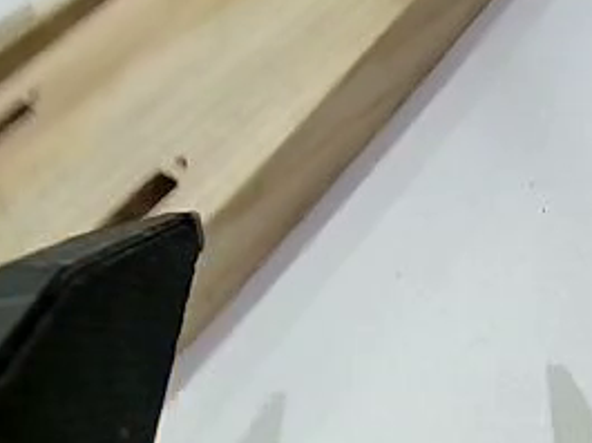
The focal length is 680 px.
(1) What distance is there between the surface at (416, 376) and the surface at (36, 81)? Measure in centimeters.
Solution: 19.2cm
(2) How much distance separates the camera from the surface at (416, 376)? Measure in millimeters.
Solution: 158mm
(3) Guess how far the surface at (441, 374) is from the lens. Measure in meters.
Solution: 0.155m
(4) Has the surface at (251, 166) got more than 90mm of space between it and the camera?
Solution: Yes
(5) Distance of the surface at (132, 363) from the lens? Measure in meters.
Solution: 0.087m
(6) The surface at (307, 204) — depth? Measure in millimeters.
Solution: 202mm
